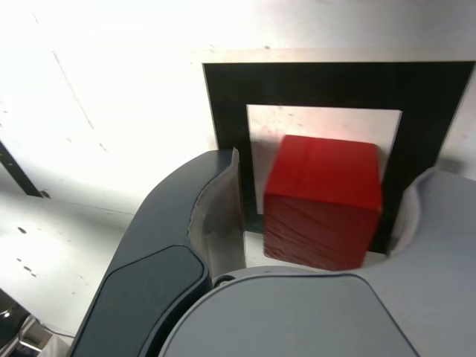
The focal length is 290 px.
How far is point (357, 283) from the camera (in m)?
0.057
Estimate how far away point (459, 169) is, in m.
0.118
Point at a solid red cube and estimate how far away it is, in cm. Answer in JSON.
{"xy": [323, 197], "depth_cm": 10.1}
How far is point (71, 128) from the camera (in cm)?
17.5
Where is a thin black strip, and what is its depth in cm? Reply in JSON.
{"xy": [20, 178], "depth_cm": 23.4}
